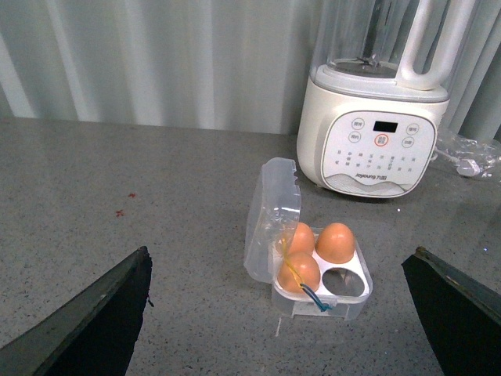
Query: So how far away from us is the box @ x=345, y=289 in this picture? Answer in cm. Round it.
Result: 31
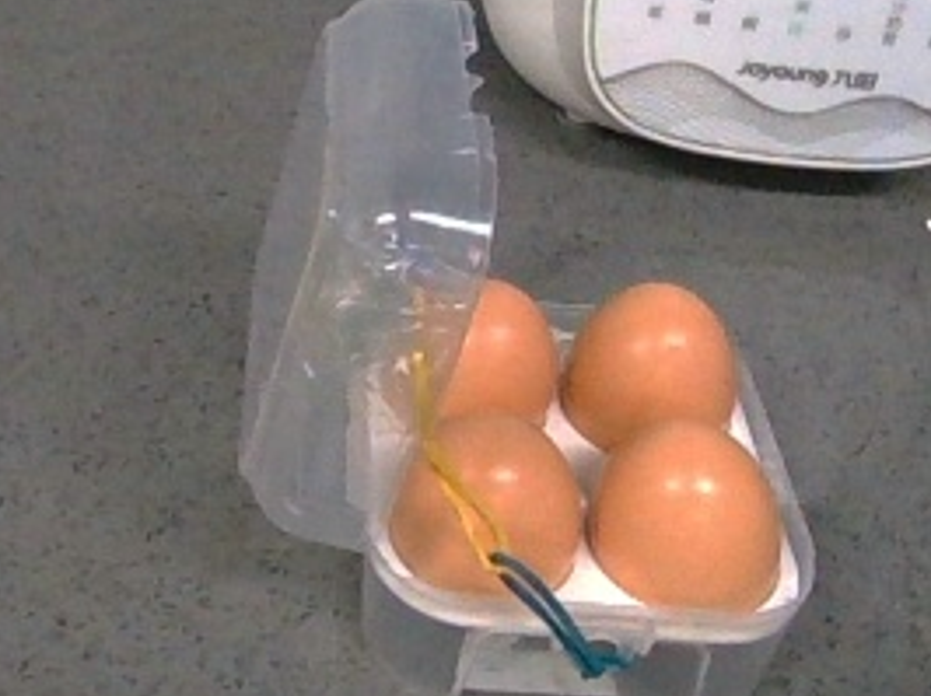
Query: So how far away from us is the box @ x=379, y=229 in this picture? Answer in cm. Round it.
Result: 23
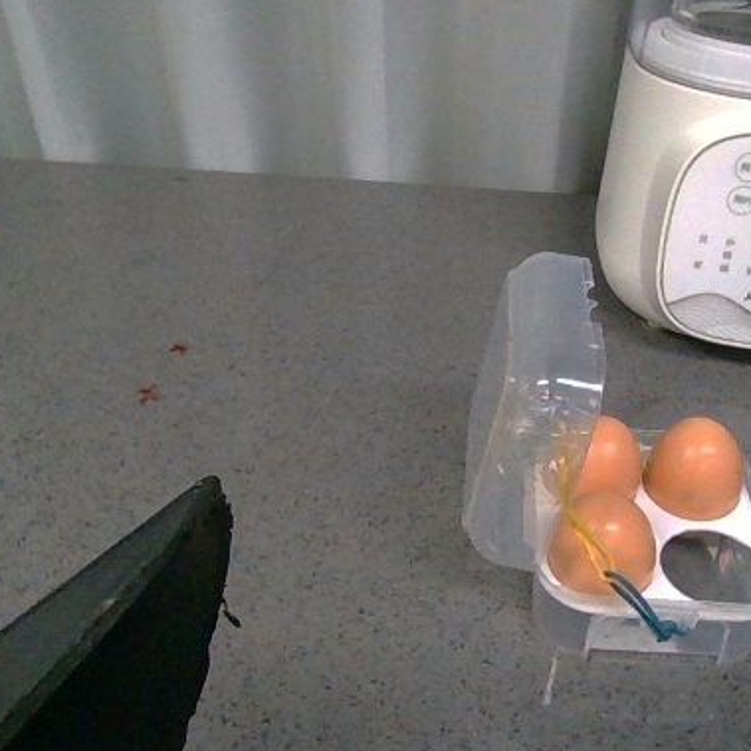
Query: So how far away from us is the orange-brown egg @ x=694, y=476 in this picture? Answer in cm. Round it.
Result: 33
